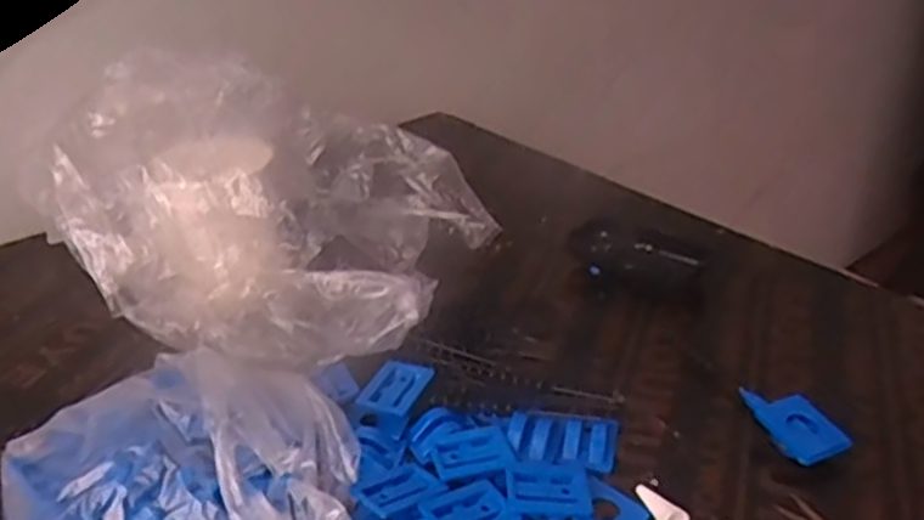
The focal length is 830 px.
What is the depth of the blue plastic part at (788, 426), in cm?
48.9
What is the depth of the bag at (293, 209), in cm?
60.7
